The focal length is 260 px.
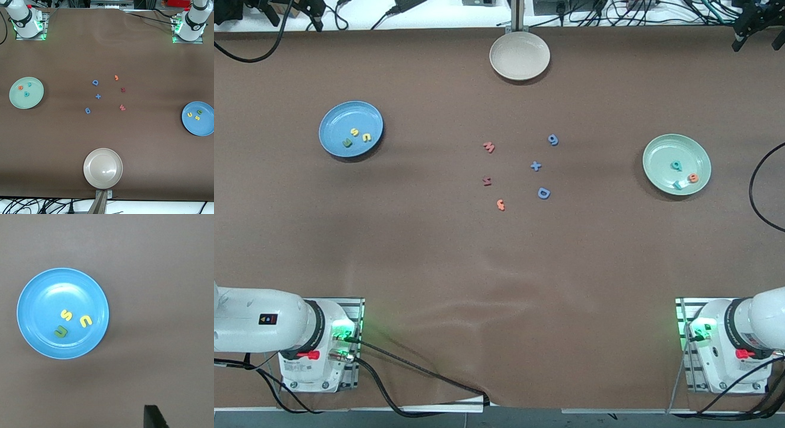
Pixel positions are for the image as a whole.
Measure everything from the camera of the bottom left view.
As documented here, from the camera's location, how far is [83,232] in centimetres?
54.5

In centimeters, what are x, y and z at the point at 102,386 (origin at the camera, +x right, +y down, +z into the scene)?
(-1.3, 15.1, 60.1)

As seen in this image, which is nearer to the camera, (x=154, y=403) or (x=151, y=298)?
(x=151, y=298)

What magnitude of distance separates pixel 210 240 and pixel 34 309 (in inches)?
16.01

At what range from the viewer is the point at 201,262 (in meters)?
0.568

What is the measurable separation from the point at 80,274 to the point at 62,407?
314 mm

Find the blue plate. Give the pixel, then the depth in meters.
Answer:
(36, 342), 0.560 meters

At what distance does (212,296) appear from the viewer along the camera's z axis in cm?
58.1

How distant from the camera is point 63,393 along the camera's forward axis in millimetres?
599

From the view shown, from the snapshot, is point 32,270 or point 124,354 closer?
point 32,270

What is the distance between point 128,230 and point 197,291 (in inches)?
7.90

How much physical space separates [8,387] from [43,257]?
0.313 m

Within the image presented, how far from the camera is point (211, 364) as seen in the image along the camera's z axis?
60.5cm

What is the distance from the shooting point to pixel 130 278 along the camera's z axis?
56.6cm

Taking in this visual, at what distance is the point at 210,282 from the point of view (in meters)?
0.576

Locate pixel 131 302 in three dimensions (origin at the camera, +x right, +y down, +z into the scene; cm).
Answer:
(5.4, -4.0, 57.4)

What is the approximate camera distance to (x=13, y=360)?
58.2cm
